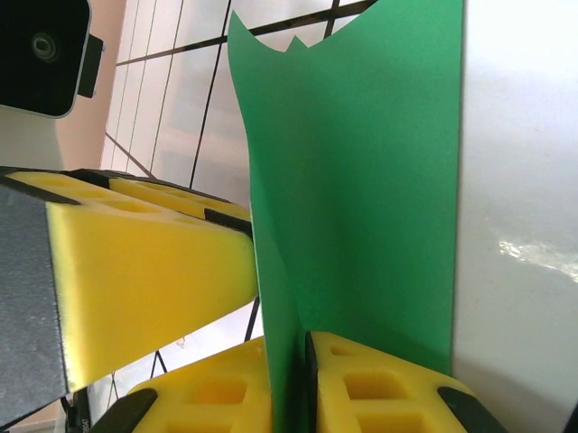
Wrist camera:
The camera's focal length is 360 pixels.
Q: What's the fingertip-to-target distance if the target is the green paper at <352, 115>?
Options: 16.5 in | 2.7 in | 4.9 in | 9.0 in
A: 2.7 in
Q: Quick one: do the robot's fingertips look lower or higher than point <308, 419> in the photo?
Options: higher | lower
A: higher
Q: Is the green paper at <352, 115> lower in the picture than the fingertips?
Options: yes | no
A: no
